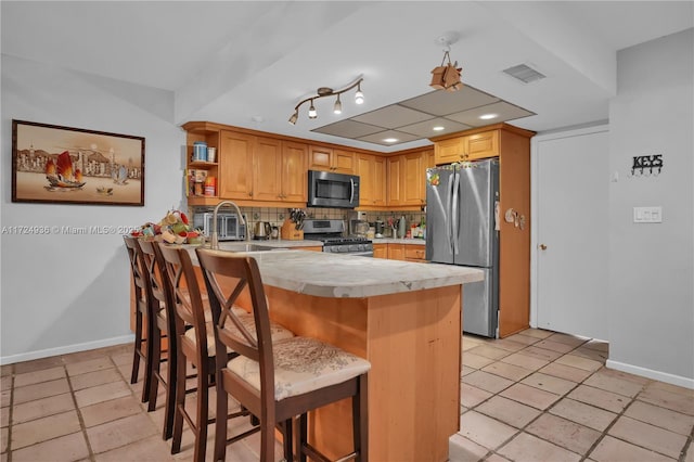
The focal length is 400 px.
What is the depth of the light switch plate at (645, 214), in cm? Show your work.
Opposite edges: (632, 214), (662, 214)
Actual size ≈ 21.7 cm
Apparent size = 662 - 632 = 30 px
Distance from the camera = focal length * actual size / apparent size = 400 * 21.7 / 30 = 289.3 cm
